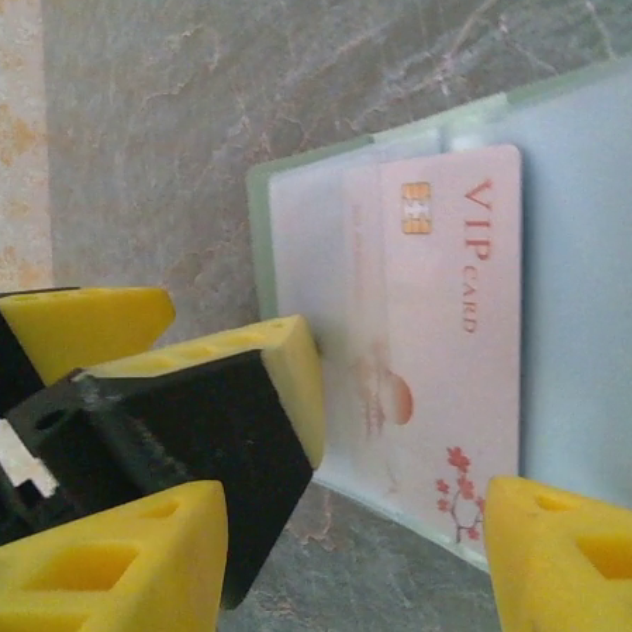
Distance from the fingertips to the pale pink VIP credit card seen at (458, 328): 4.6 cm.
